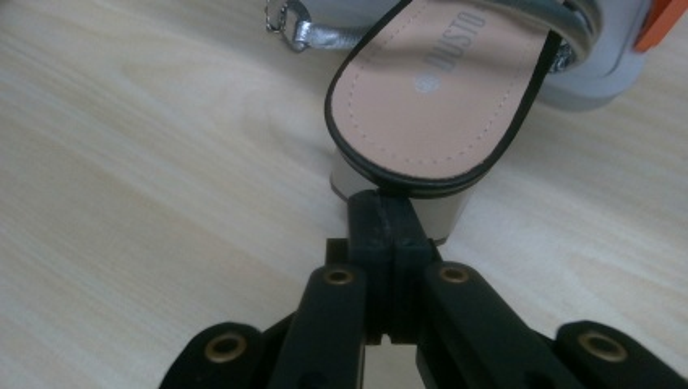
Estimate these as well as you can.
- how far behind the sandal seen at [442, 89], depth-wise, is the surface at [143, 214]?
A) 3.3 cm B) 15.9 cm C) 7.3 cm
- C
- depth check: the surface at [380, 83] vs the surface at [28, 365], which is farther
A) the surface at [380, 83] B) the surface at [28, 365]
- B
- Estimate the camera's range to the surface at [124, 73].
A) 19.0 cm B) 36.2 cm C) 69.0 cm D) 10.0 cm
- A
